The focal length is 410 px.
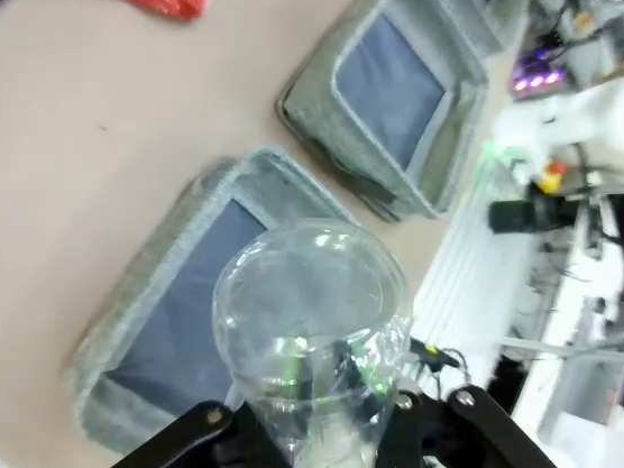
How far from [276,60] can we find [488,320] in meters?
0.777

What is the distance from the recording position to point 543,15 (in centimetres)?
150.8

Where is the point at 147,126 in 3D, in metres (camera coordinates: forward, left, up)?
(0.349, 0.152, 0.102)

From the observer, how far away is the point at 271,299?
0.113 metres

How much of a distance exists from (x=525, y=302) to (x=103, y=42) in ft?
3.554

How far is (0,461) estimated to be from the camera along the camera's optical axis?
25.4 centimetres

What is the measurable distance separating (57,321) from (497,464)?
34.7 cm

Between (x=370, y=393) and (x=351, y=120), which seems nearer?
(x=370, y=393)

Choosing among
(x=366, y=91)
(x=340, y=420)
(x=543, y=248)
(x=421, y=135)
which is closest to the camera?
(x=340, y=420)

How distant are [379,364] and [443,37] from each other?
22.26 inches

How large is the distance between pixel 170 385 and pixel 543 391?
95.0cm

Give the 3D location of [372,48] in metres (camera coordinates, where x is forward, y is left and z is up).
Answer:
(0.500, -0.081, 0.246)

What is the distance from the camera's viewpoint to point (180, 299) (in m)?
0.359

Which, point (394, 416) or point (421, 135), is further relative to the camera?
point (421, 135)

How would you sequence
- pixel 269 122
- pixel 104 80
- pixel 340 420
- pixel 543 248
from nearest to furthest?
pixel 340 420
pixel 104 80
pixel 269 122
pixel 543 248

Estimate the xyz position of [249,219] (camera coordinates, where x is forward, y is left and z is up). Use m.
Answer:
(0.400, 0.062, 0.015)

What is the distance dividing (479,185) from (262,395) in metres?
0.893

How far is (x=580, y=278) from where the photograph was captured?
0.992 metres

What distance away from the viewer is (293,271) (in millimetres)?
118

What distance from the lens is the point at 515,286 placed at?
3.196ft

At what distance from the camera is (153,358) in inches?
13.49

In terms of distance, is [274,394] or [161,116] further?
[161,116]

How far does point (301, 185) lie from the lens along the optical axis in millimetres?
364
